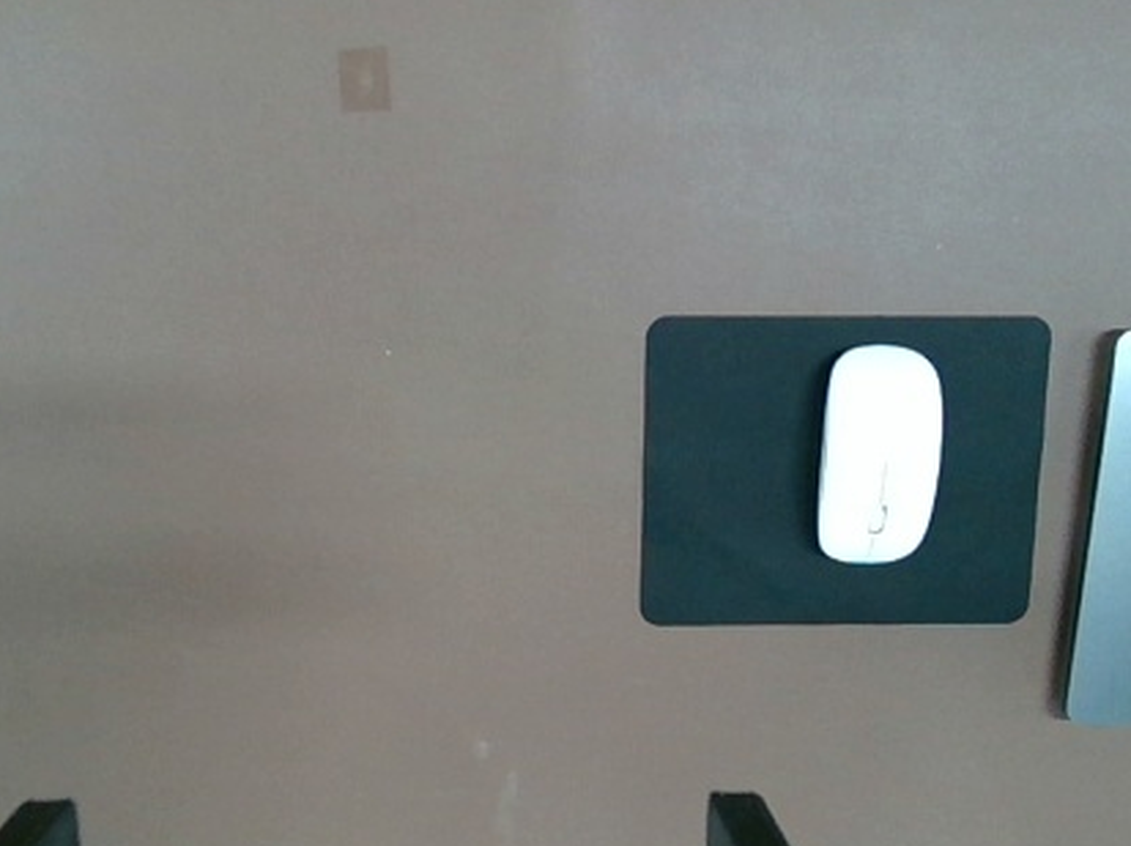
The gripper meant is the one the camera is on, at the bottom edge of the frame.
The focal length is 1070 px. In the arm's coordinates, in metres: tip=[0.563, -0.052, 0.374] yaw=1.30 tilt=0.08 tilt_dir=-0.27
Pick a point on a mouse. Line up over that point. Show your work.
Mouse: pixel (880, 455)
Spot straight below the gripper: (446, 410)
Gap right in the image: about 0.222 m
Gap up in the image: about -0.027 m
Image right, in the arm's axes = (cos(yaw), sin(yaw)) = (cos(1.30), sin(1.30)) = (0.267, 0.964)
Image up, in the arm's axes = (-sin(yaw), cos(yaw)) = (-0.964, 0.267)
Move = gap right * image right + gap up * image up = 0.222 * (0.267, 0.964) + (-0.027) * (-0.964, 0.267) = (0.085, 0.207) m
Goal = tip + move = (0.563, -0.052) + (0.085, 0.207) = (0.648, 0.155) m
Distance to move = sqrt(0.085^2 + 0.207^2) = 0.224 m
Lined up to begin with (within 0.02 m)? 0.224 >= 0.02, so no
